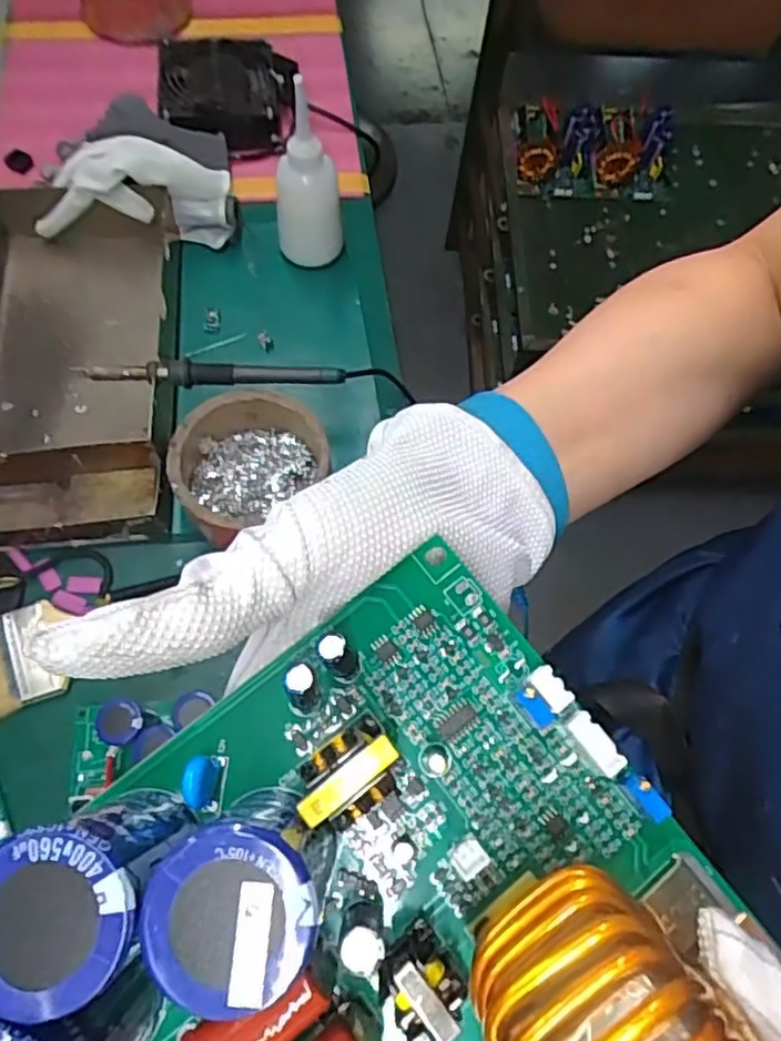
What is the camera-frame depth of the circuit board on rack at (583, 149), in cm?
118.5
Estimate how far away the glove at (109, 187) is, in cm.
63.9
